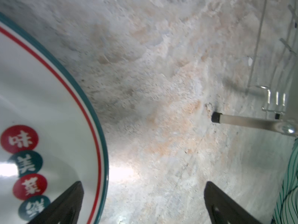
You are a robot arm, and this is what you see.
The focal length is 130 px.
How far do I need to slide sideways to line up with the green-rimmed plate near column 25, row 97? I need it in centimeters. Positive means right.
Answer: -7.4
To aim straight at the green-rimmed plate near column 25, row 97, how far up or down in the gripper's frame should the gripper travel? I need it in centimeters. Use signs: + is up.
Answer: 6.1
